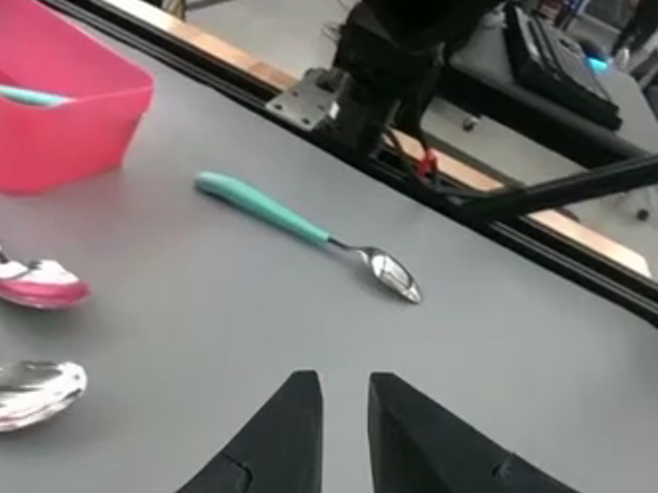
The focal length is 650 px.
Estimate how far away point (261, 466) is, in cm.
7.1
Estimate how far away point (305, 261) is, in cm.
46.8
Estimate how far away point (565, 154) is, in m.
0.908
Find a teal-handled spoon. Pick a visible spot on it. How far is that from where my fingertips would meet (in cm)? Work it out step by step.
Where the fingertips would meet: at (347, 399), depth ≈ 11.0 cm
Teal-handled spoon: at (217, 183), depth ≈ 48.9 cm
Ahead = object depth − fingertip depth = 48.9 − 11.0 = 37.9 cm
Right of the fingertips ≈ -6.3 cm
Down from the fingertips ≈ -9.7 cm
Total distance = √(ahead² + right² + down²) = √(37.9² + (-6.3)² + (-9.7)²) = 39.6 cm
